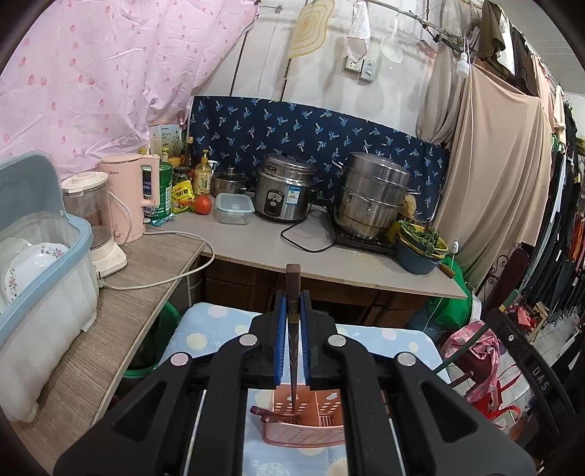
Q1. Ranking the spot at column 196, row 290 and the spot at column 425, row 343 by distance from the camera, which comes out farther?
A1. The spot at column 196, row 290, by depth.

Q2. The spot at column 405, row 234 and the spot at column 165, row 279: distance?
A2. Just about 83.1 centimeters.

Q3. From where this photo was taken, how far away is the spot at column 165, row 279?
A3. Approximately 46.4 centimeters.

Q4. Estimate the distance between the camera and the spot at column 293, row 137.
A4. Approximately 105.3 centimeters.

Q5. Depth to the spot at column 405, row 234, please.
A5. Close to 81.3 centimeters.

